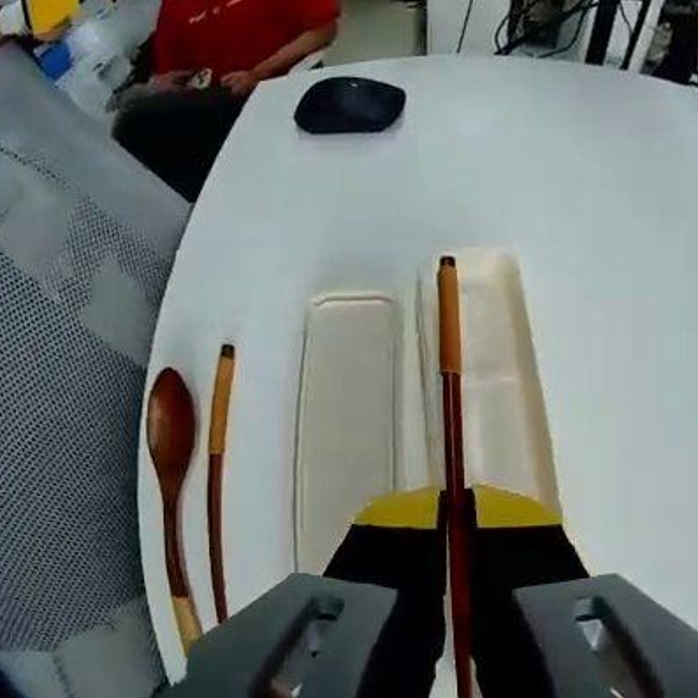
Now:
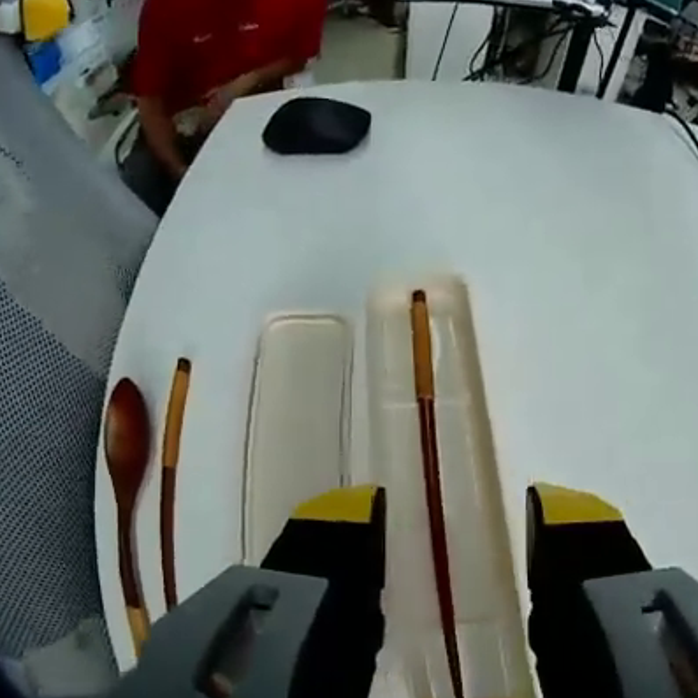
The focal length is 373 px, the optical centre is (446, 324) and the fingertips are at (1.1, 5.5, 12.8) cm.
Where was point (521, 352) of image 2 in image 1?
[569, 330]
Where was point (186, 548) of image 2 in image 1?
[233, 535]
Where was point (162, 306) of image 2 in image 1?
[201, 293]
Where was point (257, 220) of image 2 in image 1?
[295, 202]
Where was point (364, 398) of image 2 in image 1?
[416, 378]
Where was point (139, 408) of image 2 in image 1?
[183, 397]
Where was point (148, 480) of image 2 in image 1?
[194, 468]
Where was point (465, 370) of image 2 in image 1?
[515, 349]
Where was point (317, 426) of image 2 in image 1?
[368, 408]
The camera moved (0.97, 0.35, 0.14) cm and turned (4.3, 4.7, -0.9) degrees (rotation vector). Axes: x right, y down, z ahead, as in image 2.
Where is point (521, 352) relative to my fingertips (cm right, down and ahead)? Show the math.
In image 1: (569, 330)
Lens distortion: too large to triangulate
Depth by eye ≈ 20.5 cm
Right of the camera = (x - centre x) × depth / focal length = (521 - 446) × 20.5 / 373 = 4.1 cm
Down from the camera = (y - centre y) × depth / focal length = (352 - 324) × 20.5 / 373 = 1.5 cm
From the fingertips = (right, down, depth) - fingertips = (4.1, 1.5, 20.5) - (1.1, 5.5, 12.8) = (3.0, -4.0, 7.7) cm
Between the fingers? no
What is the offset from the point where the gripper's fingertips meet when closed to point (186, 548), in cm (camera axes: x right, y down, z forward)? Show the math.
In image 1: (233, 535)
Lens distortion: too large to triangulate
Depth by eye ≈ 13.0 cm
Right of the camera ≈ -13.4 cm
Down from the camera ≈ 11.6 cm
From the fingertips = (right, down, depth) - fingertips = (-13.4, 11.6, 13.0) - (1.1, 5.5, 12.8) = (-14.5, 6.1, 0.2) cm
Between the fingers? no
